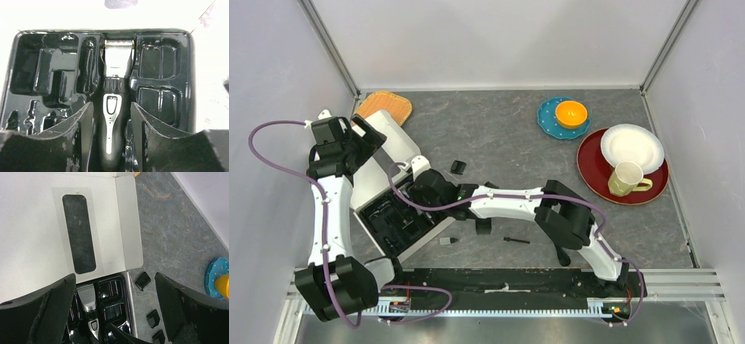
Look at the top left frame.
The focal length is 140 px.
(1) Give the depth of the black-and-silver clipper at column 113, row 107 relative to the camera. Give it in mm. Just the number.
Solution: 176
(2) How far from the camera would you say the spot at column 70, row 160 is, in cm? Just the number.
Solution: 7.1
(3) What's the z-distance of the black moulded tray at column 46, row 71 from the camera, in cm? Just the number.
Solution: 25.0
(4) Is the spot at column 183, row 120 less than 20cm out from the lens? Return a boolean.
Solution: true
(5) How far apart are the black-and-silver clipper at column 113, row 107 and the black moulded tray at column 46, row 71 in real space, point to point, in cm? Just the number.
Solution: 15.1
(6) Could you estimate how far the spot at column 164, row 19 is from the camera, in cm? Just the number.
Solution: 17.0
